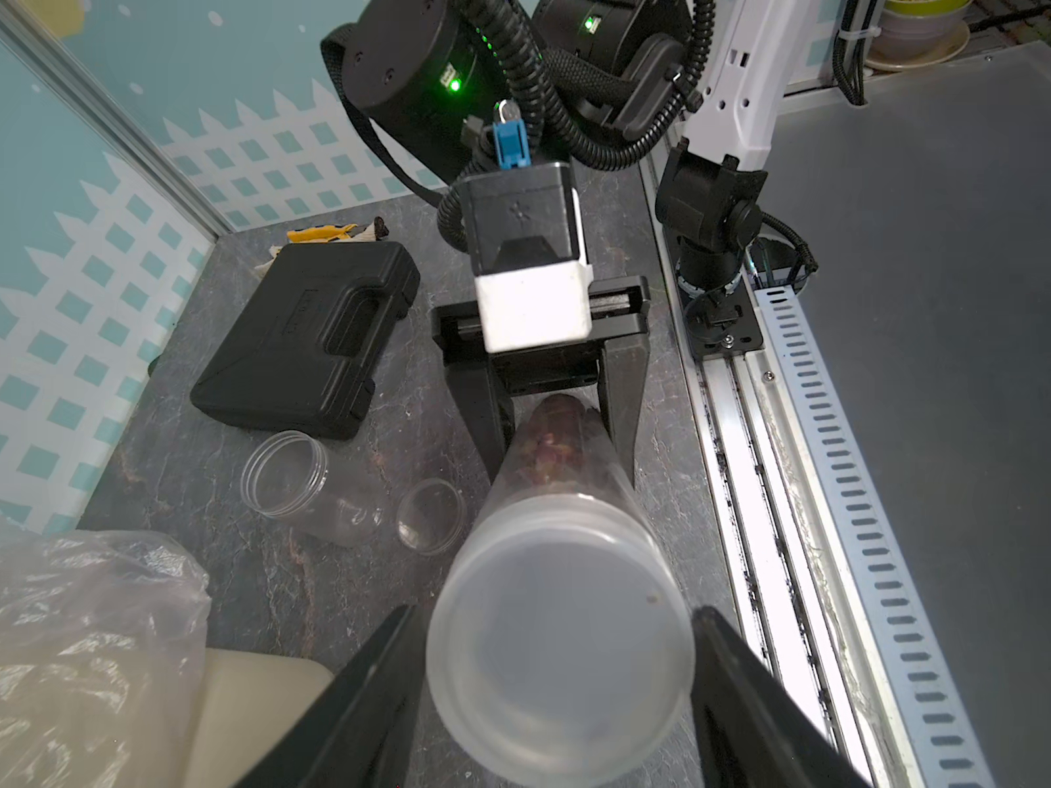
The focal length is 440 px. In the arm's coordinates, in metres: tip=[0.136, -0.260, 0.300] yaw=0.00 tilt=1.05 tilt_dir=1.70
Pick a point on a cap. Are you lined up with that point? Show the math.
Cap: at (560, 655)
Spot straight below the gripper: (553, 631)
Offset right in the image ≈ 0.003 m
Offset up in the image ≈ -0.005 m
Image right, in the arm's axes = (cos(yaw), sin(yaw)) = (cos(0.00), sin(0.00)) = (1.000, 0.000)
Image up, in the arm's axes = (-sin(yaw), cos(yaw)) = (0.000, 1.000)
Move = offset right × image right + offset up × image up = 0.003 × (1.000, 0.000) + (-0.005) × (0.000, 1.000) = (0.003, -0.005) m
Target = tip + move = (0.136, -0.260) + (0.003, -0.005) = (0.139, -0.265) m
Distance to move = √(0.003² + (-0.005)²) = 0.006 m
Lined up (within 0.02 m)? 0.006 < 0.02, so yes
